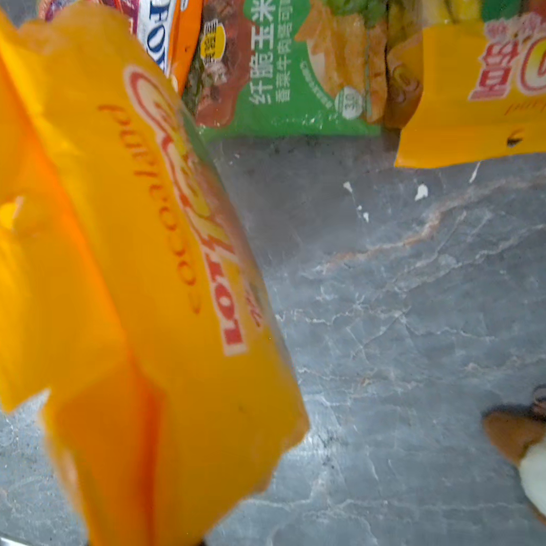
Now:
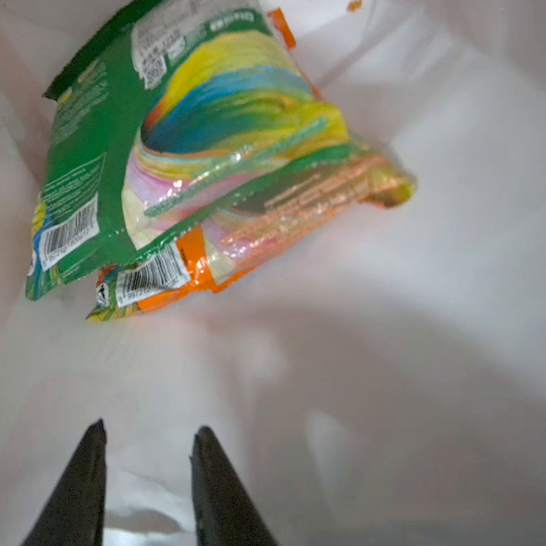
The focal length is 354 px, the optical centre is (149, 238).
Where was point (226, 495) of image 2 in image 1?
on the gripper
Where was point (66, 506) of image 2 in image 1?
on the gripper
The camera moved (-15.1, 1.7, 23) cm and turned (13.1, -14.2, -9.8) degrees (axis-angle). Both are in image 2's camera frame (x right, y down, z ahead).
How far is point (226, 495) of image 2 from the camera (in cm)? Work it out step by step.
Same point in image 1: it moves with the camera, so can't triangulate
Depth: about 6.7 cm
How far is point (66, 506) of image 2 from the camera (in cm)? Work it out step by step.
Same point in image 1: it moves with the camera, so can't triangulate
Depth: about 6.5 cm
